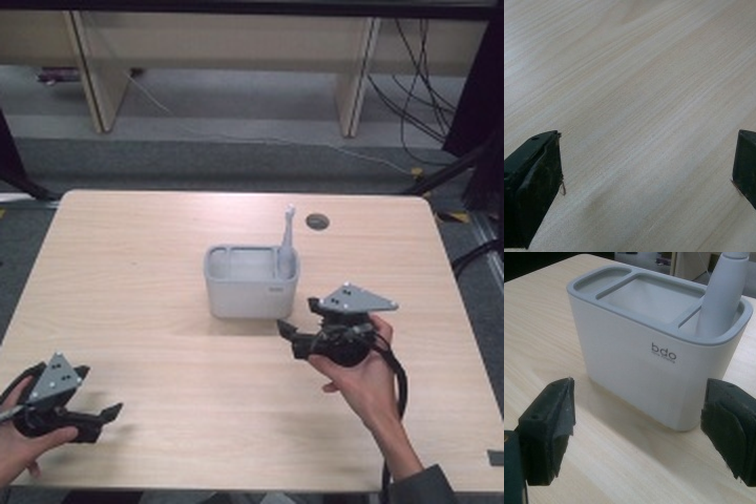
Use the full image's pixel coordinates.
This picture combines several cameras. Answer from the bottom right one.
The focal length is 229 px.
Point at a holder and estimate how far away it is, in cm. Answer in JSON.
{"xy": [643, 357], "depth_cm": 18.1}
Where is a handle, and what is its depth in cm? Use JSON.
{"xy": [721, 294], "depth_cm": 14.9}
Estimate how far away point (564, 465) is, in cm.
20.6
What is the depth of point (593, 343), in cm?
22.1
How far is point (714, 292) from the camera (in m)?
0.152
